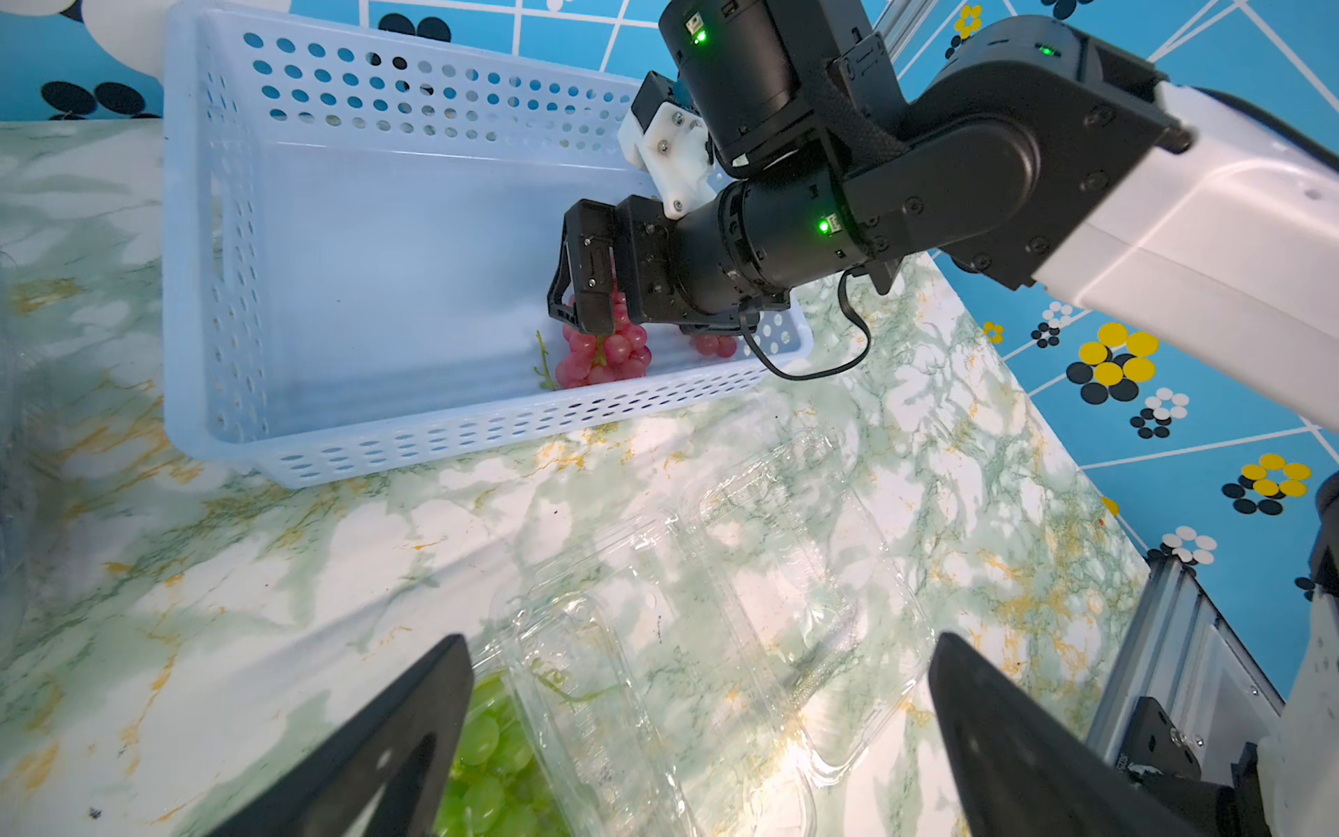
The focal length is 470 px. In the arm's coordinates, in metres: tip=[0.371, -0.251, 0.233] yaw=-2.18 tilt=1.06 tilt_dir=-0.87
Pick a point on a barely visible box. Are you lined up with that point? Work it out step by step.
Barely visible box: at (579, 652)
Spot straight below the gripper: (533, 677)
Gap right in the image ~ 0.025 m
Gap up in the image ~ 0.011 m
Image right, in the arm's axes = (cos(yaw), sin(yaw)) = (cos(-2.18), sin(-2.18)) = (-0.572, -0.820)
Image up, in the arm's axes = (-sin(yaw), cos(yaw)) = (0.820, -0.572)
Move = gap right * image right + gap up * image up = 0.025 * (-0.572, -0.820) + 0.011 * (0.820, -0.572) = (-0.005, -0.027) m
Goal = tip + move = (0.371, -0.251) + (-0.005, -0.027) = (0.366, -0.278) m
Distance to move = sqrt((-0.005)**2 + (-0.027)**2) = 0.027 m
Lined up (within 0.02 m)? 0.027 >= 0.02, so no
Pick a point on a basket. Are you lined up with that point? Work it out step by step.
Basket: at (216, 289)
Spot straight below the gripper: (533, 677)
Gap right in the image ~ -0.178 m
Gap up in the image ~ 0.145 m
Image right, in the arm's axes = (cos(yaw), sin(yaw)) = (cos(-2.18), sin(-2.18)) = (-0.572, -0.820)
Image up, in the arm's axes = (-sin(yaw), cos(yaw)) = (0.820, -0.572)
Move = gap right * image right + gap up * image up = -0.178 * (-0.572, -0.820) + 0.145 * (0.820, -0.572) = (0.221, 0.063) m
Goal = tip + move = (0.371, -0.251) + (0.221, 0.063) = (0.592, -0.188) m
Distance to move = sqrt(0.221**2 + 0.063**2) = 0.230 m
Lined up (within 0.02 m)? 0.230 >= 0.02, so no
